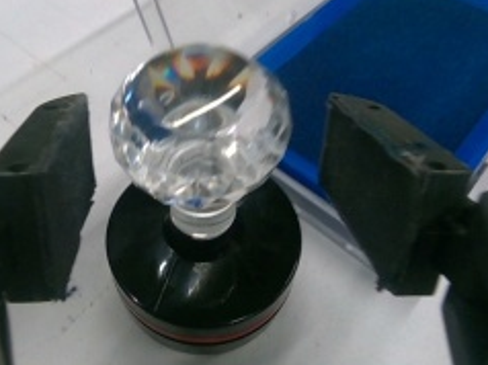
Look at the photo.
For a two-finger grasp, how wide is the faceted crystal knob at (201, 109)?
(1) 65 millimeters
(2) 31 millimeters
2
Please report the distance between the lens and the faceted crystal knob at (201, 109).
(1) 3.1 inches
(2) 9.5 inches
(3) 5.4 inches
1
